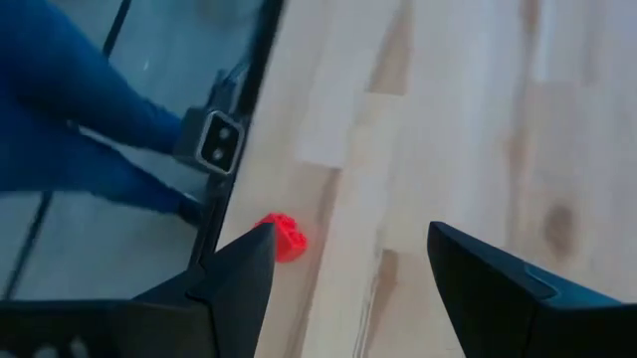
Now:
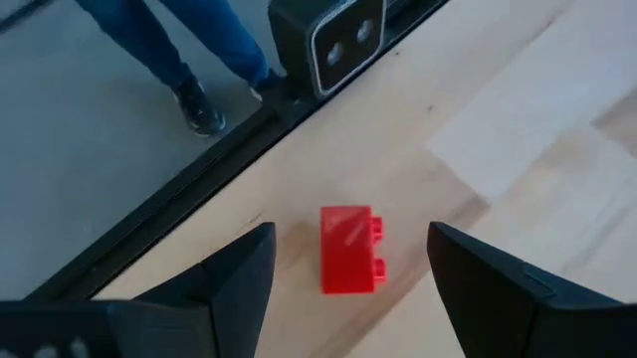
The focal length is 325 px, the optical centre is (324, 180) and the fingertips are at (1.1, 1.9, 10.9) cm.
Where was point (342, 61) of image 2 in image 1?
[225, 153]
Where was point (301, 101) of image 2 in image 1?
[224, 182]
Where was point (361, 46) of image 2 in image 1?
[229, 140]
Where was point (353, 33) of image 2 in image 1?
[219, 139]
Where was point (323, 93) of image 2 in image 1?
[229, 173]
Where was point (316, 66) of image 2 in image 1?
[211, 165]
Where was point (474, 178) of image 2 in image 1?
[326, 160]
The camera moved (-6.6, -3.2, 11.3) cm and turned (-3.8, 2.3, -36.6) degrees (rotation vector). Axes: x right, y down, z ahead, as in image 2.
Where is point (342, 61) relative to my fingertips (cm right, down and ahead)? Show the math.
Same point in image 1: (225, 153)
Lens distortion: small
Corrected for the turn = (225, 153) rotated by (3.8, -2.3, 36.6) degrees = (253, 73)
Parallax in x = 253 - 342 = -89 px
Pixels from centre = 253 - 324 = -71 px
Depth = (focal length · move right - pixels from centre · move ahead) / parallax = (325 · (-6.6) - (-71) · 11.3) / (-89) = (-2145 - (-802.3)) / (-89) = -1342.7 / (-89) = 15.1 cm
Right of the camera = (x - centre x) · depth / focal length = (342 - 324) · 15.1 / 325 = 0.8 cm
Down from the camera = (y - centre y) · depth / focal length = (61 - 180) · 15.1 / 325 = -5.5 cm
From the fingertips = (right, down, depth) - fingertips = (0.8, -5.5, 15.1) - (1.1, 1.9, 10.9) = (-0.3, -7.4, 4.2) cm
Between the fingers? no
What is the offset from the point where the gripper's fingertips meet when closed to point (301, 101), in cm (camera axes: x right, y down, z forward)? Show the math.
Same point in image 1: (224, 182)
Lens distortion: small
Corrected for the turn = (224, 182) rotated by (3.8, -2.3, 36.6) degrees = (235, 96)
Parallax in x = 235 - 301 = -66 px
Pixels from centre = 235 - 324 = -89 px
Depth = (focal length · move right - pixels from centre · move ahead) / parallax = (325 · (-6.6) - (-89) · 11.3) / (-66) = (-2145 - (-1005.7)) / (-66) = -1139.3 / (-66) = 17.3 cm
Right of the camera = (x - centre x) · depth / focal length = (301 - 324) · 17.3 / 325 = -1.2 cm
Down from the camera = (y - centre y) · depth / focal length = (101 - 180) · 17.3 / 325 = -4.2 cm
From the fingertips = (right, down, depth) - fingertips = (-1.2, -4.2, 17.3) - (1.1, 1.9, 10.9) = (-2.3, -6.1, 6.4) cm
Between the fingers? no
